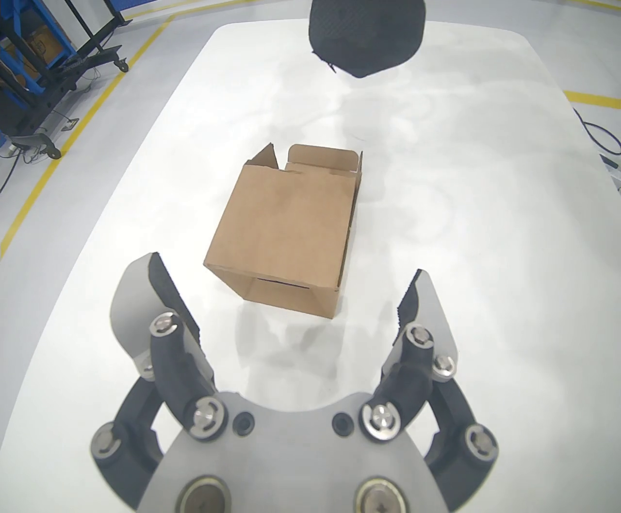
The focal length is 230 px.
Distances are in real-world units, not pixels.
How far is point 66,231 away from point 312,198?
1.537m

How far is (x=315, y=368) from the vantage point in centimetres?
17.5

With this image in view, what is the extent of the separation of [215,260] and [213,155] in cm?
21.1

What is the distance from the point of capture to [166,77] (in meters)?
1.600

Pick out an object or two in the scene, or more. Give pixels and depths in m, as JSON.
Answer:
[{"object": "table", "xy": [437, 195], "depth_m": 0.233}, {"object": "carton", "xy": [286, 228], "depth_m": 0.136}]

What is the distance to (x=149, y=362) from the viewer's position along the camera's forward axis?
73 mm

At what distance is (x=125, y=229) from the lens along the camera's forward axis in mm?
254

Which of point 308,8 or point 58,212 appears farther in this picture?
point 308,8

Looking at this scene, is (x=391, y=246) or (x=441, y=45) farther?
(x=441, y=45)

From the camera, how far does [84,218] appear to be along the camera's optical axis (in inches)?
44.65

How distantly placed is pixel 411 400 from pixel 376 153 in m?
0.263

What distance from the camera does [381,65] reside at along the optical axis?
4.63 inches

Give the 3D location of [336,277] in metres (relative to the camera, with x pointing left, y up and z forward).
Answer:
(-0.021, -0.009, 0.124)

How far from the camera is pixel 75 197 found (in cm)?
121.2

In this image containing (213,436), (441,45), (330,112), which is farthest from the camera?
(441,45)

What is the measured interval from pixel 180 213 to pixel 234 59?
32.0 cm

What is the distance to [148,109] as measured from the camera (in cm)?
145.9

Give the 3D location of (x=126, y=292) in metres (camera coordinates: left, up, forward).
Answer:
(0.058, -0.011, 0.077)
